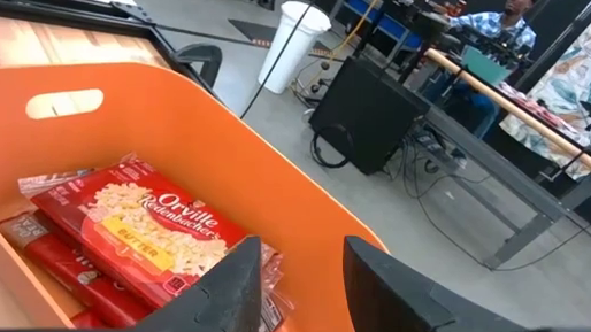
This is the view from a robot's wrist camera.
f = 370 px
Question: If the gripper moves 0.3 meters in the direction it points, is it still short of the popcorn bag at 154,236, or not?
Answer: no

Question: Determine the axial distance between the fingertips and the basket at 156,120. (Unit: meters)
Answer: 0.24 meters

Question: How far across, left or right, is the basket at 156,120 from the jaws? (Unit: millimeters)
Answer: left by 114 millimeters

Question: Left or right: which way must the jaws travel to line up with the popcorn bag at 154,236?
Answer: left

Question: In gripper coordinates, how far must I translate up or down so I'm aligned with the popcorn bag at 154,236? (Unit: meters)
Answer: down by 0.07 meters

